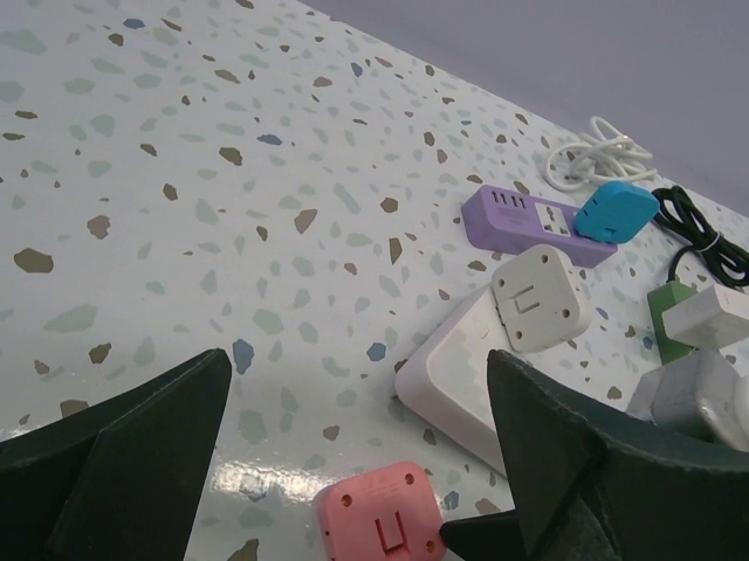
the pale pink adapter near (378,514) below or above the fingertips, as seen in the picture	below
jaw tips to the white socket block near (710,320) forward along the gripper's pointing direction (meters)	0.147
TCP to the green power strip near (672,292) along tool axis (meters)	0.212
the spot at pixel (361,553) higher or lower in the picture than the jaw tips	lower
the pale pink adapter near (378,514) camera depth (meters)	0.242
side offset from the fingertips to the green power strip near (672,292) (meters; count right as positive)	0.300
